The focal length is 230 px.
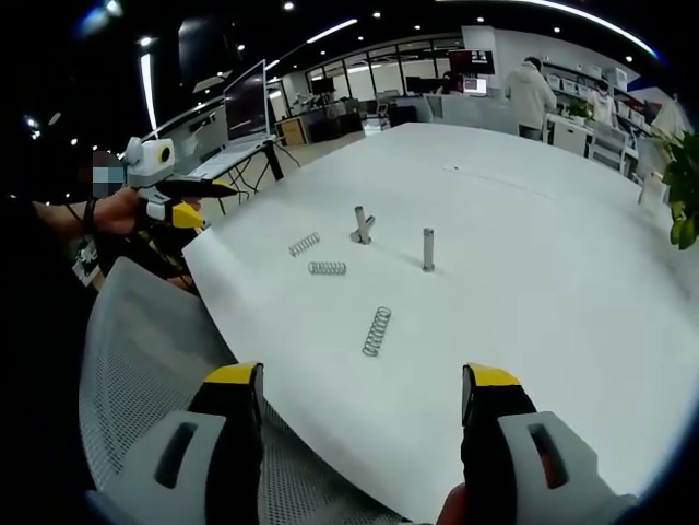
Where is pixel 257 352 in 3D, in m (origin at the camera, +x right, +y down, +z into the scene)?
(-0.119, 0.100, 0.241)

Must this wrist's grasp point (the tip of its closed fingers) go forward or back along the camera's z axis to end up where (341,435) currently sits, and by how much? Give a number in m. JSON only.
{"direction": "forward", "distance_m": 0.037}

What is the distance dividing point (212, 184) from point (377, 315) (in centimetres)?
31.7

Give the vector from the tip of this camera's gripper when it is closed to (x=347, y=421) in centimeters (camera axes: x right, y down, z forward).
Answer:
(-1.4, 7.4, 4.7)

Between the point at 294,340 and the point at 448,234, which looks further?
the point at 448,234

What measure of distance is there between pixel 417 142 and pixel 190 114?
6459 mm

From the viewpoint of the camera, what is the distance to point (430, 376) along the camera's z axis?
7.41 inches

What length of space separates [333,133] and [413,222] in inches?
204.67

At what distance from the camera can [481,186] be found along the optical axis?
1.373 ft

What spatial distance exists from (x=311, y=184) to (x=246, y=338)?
45.0 centimetres

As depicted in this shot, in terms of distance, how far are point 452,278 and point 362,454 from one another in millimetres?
217

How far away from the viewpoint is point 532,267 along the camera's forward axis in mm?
247

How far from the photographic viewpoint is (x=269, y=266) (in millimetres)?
356

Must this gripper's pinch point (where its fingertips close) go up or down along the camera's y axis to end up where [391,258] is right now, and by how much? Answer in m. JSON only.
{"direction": "up", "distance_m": 0.074}

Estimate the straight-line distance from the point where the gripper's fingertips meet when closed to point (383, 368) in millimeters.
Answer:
89

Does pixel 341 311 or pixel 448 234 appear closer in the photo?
pixel 341 311

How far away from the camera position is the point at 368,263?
0.315 meters

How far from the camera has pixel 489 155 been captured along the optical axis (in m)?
0.553

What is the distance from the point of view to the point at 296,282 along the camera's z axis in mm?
315

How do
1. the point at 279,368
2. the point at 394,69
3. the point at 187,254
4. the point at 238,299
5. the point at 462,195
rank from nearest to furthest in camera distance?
the point at 279,368, the point at 238,299, the point at 462,195, the point at 187,254, the point at 394,69

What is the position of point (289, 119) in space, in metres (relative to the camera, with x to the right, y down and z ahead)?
(-1.579, -3.396, 4.372)

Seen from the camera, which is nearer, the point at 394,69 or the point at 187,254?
the point at 187,254

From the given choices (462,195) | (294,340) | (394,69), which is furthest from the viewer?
(394,69)

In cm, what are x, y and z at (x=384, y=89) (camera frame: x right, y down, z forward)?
(68.7, -464.9, 469.7)

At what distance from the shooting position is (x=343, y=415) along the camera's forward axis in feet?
0.581

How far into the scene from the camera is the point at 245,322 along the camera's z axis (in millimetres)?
279

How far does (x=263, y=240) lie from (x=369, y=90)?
20.803 ft
